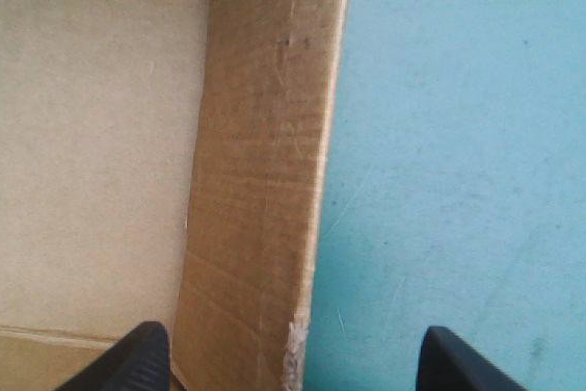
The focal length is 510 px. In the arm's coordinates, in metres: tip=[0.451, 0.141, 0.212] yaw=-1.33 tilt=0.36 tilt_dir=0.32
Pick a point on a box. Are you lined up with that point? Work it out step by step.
Box: pixel (94, 101)
Going straight down, the gripper lands at: (297, 289)
Error right in the picture: about -0.097 m
Error up in the picture: about 0.088 m
Picture right, in the arm's axes = (cos(yaw), sin(yaw)) = (cos(-1.33), sin(-1.33)) = (0.238, -0.971)
Picture up, in the arm's axes = (-sin(yaw), cos(yaw)) = (0.971, 0.238)
Move = error right * picture right + error up * picture up = -0.097 * (0.238, -0.971) + 0.088 * (0.971, 0.238) = (0.062, 0.115) m
Goal = tip + move = (0.451, 0.141) + (0.062, 0.115) = (0.513, 0.256) m
Distance to move = sqrt(0.062^2 + 0.115^2) = 0.131 m
Lined up (within 0.02 m)? 0.131 >= 0.02, so no
